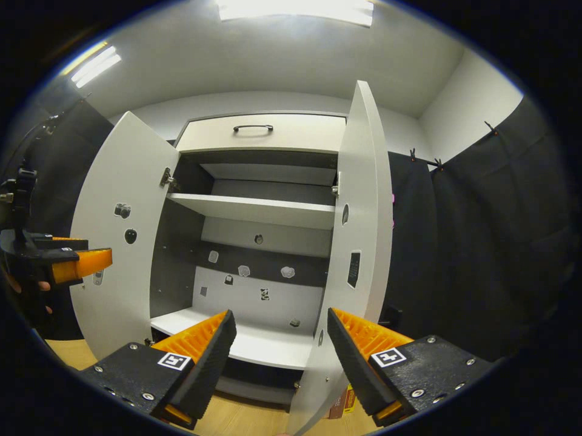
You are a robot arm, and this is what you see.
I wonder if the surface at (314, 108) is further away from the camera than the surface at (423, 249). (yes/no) yes
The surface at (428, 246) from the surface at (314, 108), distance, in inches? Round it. 64
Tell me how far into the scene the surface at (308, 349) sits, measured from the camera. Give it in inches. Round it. 18
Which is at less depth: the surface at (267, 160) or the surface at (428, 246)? surface at (267, 160)
